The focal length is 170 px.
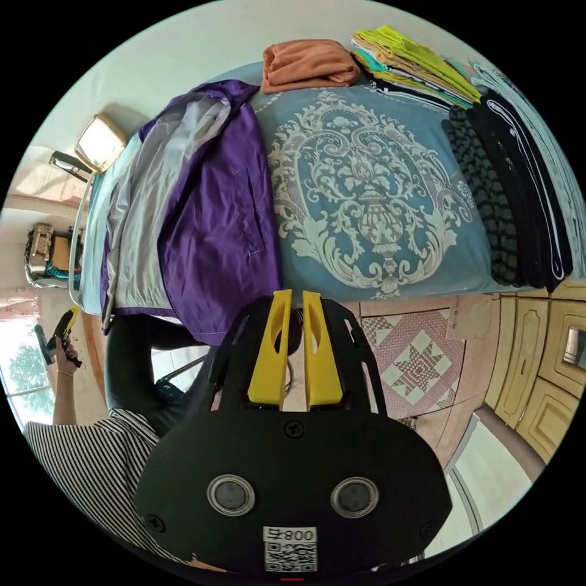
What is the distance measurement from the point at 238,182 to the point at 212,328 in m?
0.239

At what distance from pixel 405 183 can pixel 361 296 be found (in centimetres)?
19.7

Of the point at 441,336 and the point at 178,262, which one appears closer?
the point at 178,262

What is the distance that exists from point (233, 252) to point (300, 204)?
0.123 meters

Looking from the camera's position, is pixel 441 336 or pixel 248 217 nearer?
pixel 248 217

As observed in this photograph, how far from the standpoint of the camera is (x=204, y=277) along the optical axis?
0.235 metres

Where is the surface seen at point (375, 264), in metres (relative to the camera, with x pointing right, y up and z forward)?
(0.109, 0.048, 0.216)

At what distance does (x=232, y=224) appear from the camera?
0.233 metres

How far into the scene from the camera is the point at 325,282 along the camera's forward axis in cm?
23.6

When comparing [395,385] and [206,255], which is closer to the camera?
[206,255]

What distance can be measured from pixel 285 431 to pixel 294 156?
34.4 cm

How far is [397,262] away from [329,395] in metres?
0.215

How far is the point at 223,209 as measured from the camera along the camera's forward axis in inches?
9.19

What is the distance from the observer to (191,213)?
0.238m

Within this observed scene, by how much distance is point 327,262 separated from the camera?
0.749 ft

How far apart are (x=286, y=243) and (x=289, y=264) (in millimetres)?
31

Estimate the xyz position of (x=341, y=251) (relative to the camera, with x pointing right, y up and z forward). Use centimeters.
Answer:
(6.3, 6.4, 22.3)

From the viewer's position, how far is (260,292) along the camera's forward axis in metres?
0.237

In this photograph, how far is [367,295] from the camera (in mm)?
248

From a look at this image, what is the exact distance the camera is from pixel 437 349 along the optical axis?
2.156ft

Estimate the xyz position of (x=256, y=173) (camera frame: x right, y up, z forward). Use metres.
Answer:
(-0.063, 0.200, 0.227)
